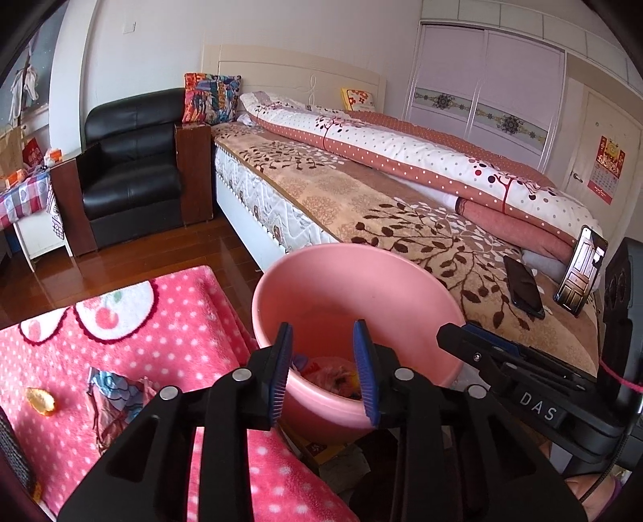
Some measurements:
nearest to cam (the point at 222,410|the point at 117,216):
point at 222,410
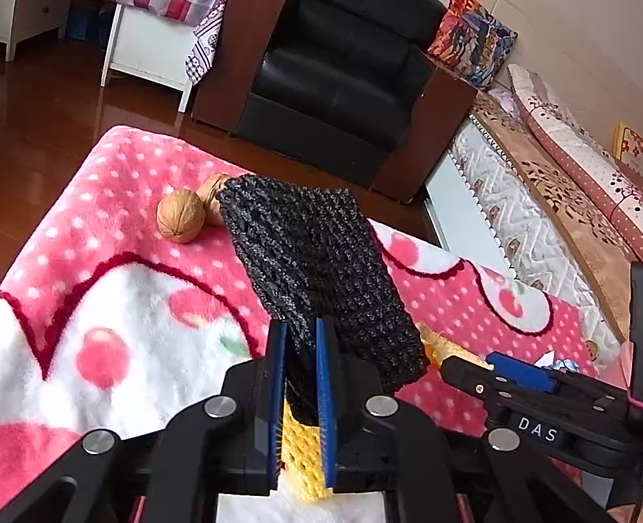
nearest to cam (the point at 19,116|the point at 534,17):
point at 19,116
